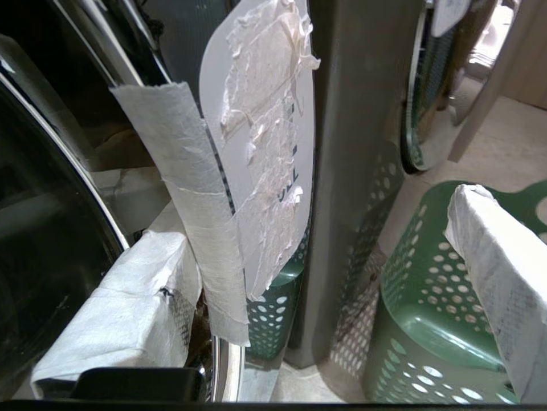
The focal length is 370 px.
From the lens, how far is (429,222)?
19.80 inches

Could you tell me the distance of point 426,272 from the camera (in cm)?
54.9

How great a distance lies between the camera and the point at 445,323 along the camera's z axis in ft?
1.914

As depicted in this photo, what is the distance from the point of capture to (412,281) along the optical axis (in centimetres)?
57.4

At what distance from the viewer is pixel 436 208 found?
1.605 feet

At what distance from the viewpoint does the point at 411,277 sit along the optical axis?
570mm
